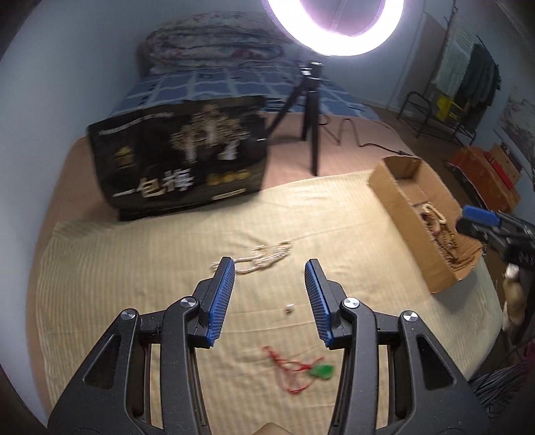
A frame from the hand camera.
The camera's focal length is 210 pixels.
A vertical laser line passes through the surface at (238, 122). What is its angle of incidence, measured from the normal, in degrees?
78 deg.
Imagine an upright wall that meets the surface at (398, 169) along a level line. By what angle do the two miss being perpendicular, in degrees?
82 deg.
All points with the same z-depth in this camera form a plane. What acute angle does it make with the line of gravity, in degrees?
53 deg.
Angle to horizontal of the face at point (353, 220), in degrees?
0 deg.
